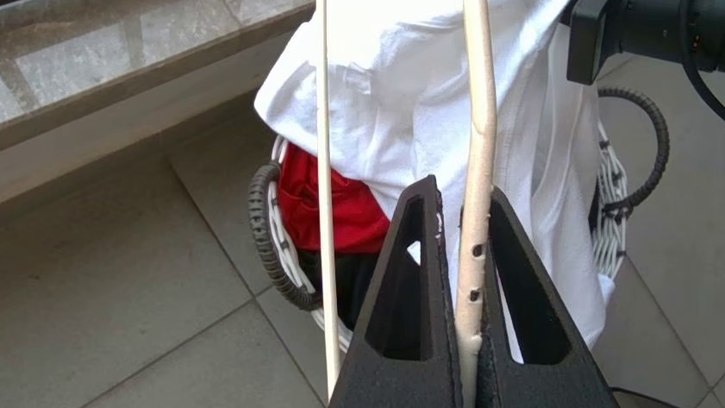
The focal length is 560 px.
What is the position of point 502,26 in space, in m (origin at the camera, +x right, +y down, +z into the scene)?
(0.078, -0.098, 0.307)

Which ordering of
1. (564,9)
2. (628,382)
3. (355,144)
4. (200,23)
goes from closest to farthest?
(564,9) → (355,144) → (200,23) → (628,382)

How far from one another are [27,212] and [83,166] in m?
0.097

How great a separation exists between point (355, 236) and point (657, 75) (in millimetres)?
917

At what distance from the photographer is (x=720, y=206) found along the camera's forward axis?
1.096 metres

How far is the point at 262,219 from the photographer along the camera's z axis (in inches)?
16.24

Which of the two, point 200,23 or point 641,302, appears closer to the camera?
point 200,23

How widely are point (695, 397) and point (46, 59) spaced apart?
3.650 feet

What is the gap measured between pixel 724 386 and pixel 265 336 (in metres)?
0.867

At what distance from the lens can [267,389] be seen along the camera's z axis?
0.762 metres

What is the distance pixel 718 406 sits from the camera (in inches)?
38.98

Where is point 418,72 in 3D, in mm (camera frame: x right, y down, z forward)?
(36, -83, 358)

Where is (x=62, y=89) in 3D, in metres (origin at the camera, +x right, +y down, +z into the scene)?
(-0.260, -0.100, 0.508)

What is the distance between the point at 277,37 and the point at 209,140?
23.7 centimetres

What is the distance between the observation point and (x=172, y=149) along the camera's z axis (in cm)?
79.3

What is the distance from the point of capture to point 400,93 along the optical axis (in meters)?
0.381

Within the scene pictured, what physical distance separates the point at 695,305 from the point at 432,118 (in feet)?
2.974

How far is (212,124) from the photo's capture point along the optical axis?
2.635 feet

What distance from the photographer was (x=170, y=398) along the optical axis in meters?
0.724

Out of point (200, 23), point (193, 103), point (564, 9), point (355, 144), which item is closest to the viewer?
point (564, 9)

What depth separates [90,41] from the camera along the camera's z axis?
0.525 m

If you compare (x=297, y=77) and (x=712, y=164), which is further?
(x=712, y=164)

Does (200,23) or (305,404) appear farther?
(305,404)
